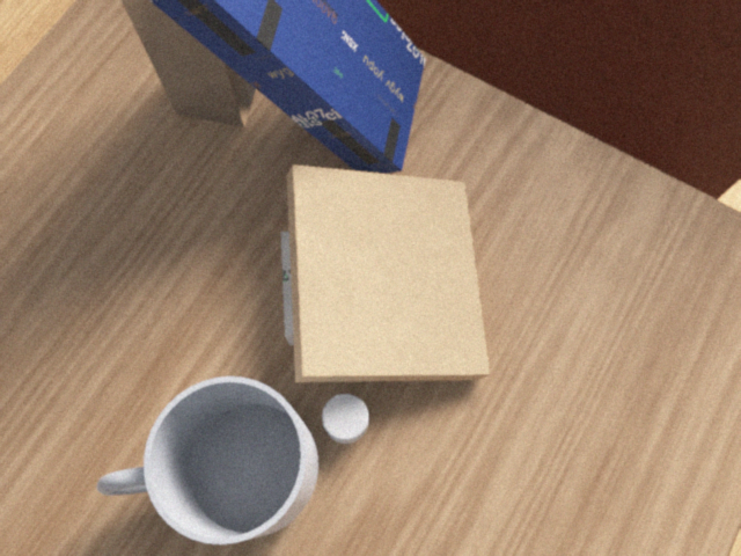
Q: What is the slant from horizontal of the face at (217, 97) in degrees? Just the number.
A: 90
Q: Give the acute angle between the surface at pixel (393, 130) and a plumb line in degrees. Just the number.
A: 35
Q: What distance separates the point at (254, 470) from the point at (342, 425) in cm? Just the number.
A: 7
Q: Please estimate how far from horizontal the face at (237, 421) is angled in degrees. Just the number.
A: 0
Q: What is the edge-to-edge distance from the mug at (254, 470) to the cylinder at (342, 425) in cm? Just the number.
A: 1
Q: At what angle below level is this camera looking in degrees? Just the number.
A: 72
